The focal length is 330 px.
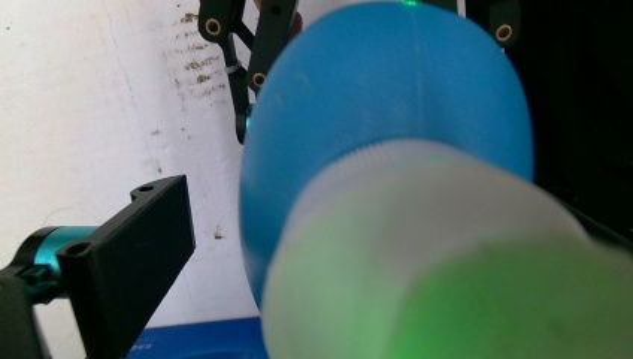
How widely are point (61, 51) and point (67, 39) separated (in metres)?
0.01

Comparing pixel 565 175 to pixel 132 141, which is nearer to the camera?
pixel 132 141

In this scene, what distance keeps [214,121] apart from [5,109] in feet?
0.56

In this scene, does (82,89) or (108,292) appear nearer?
(108,292)

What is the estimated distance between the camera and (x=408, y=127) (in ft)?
0.23

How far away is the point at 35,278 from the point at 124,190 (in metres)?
0.23

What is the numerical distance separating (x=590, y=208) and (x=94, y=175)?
49.5 centimetres

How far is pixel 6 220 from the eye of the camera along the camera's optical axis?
0.944 ft

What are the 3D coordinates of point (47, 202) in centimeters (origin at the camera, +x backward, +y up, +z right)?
(-28.4, -2.0, -23.8)

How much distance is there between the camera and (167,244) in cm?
10.1

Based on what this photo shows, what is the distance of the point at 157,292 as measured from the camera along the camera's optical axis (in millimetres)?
93

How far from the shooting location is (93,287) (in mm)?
70

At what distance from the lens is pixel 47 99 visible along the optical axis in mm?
262

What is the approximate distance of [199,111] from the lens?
0.27 meters

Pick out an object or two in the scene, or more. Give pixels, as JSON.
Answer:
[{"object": "cap", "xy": [450, 255]}]

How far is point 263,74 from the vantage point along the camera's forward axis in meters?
0.12

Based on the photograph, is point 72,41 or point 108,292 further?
point 72,41

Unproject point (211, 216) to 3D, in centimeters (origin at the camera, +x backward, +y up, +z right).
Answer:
(-28.8, -3.2, -9.4)
